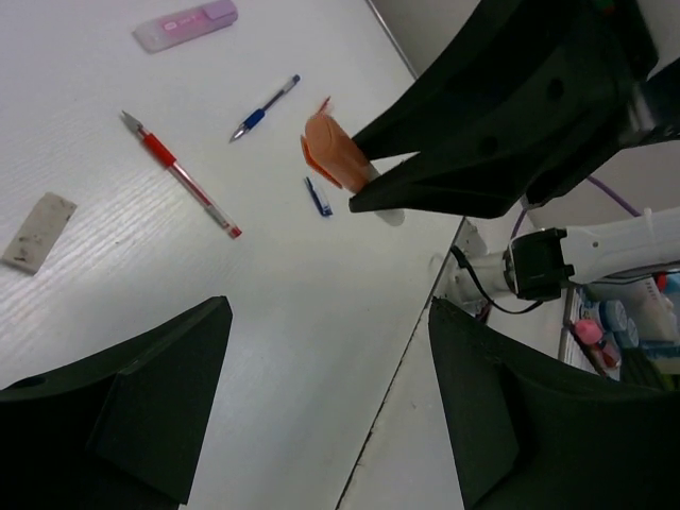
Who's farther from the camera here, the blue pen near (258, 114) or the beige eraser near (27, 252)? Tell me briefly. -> The blue pen, I'd say.
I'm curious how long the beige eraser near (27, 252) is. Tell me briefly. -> I'd say 5.4cm.
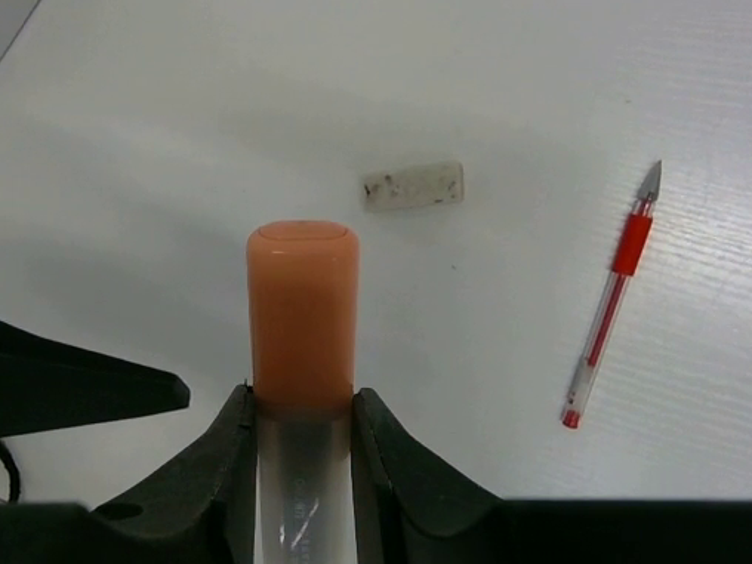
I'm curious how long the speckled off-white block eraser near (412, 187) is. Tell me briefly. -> I'd say 5.5cm.
